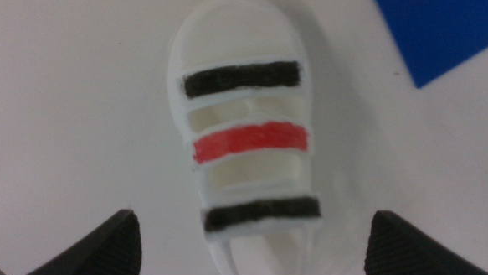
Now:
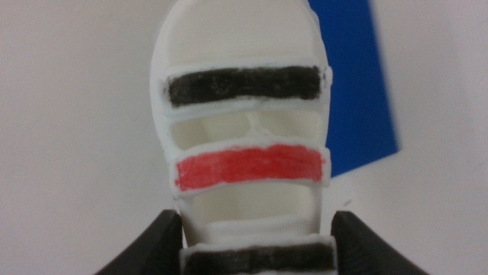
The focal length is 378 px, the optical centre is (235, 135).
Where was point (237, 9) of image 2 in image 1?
moved
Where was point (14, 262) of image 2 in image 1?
[52, 232]
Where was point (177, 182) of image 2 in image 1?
moved
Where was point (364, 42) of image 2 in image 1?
out of view
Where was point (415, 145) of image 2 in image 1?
out of view
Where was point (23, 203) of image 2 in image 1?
[40, 142]
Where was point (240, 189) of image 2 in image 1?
moved
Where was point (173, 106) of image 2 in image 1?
moved
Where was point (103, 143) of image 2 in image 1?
[136, 21]
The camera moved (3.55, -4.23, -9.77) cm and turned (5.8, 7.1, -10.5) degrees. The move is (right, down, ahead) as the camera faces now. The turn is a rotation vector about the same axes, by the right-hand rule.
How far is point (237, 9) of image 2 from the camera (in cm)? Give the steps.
Same point in image 1: it moved, so can't triangulate
Depth ≈ 10.2 cm
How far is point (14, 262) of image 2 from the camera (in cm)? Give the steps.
Same point in image 1: (52, 232)
Lens distortion: small
Without the rotation = (52, 232) rotated by (-5.8, -7.1, 10.5) degrees = (-37, 239)
Disparity in x = -37 - 14 = -51 px
Pixels from centre = -37 - 235 = -272 px
Depth = (focal length × move right - pixels from centre × move ahead) / disparity = (378 × 3.55 - (-272) × (-9.77)) / (-51) = (1341.9 - 2657.44) / (-51) = -1315.54 / (-51) = 25.8 cm
